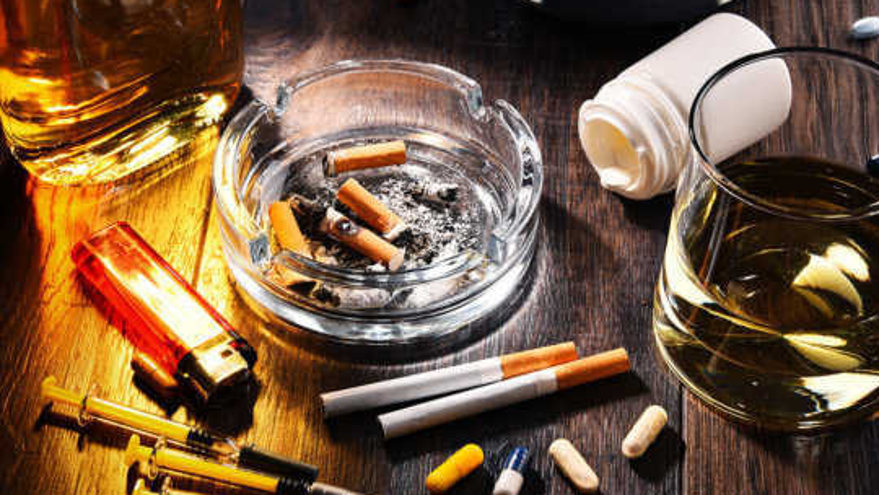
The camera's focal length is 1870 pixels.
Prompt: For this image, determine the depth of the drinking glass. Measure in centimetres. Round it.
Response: Approximately 56 cm

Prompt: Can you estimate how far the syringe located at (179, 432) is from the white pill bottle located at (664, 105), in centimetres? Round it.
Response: Approximately 18 cm

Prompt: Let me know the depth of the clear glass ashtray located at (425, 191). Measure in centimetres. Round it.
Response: Approximately 63 cm

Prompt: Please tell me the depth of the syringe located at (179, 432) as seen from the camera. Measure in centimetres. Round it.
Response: Approximately 55 cm

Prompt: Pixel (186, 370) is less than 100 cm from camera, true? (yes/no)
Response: Yes

